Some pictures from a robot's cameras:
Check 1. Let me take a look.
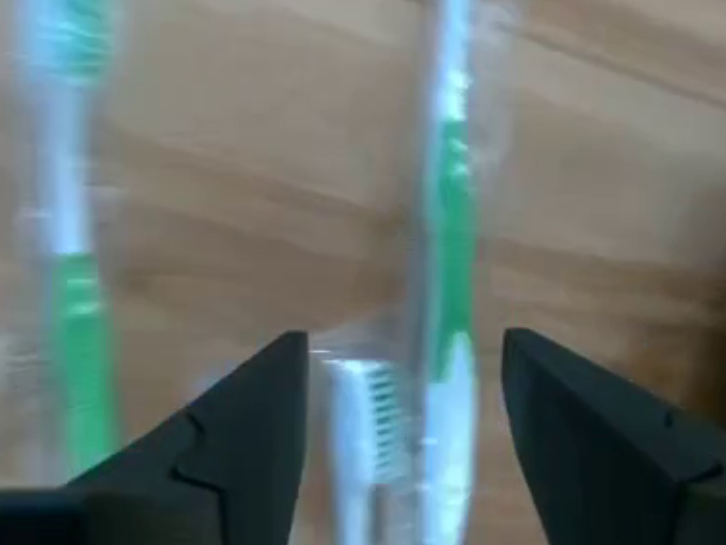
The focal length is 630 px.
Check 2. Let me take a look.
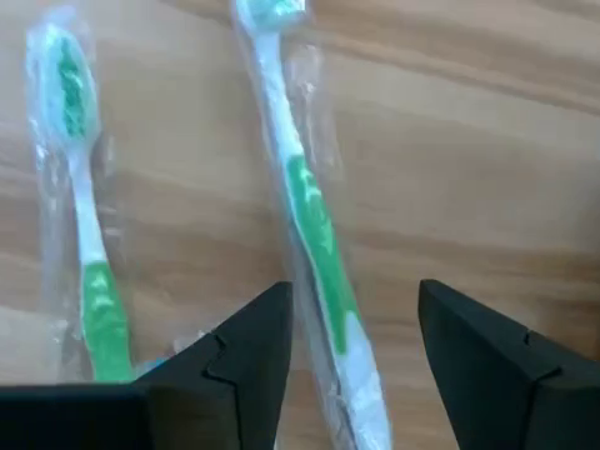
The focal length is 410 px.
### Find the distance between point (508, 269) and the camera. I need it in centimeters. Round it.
13 cm

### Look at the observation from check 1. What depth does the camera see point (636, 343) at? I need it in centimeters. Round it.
18 cm

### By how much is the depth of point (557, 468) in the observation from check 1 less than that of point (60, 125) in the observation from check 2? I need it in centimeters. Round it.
4 cm

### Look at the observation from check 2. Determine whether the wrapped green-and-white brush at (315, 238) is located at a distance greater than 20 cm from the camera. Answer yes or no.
No

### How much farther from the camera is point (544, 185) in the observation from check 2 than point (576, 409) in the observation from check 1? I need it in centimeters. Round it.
5 cm

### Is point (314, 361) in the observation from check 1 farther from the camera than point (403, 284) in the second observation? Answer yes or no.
Yes

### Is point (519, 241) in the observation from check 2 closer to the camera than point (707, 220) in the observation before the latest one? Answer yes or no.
Yes

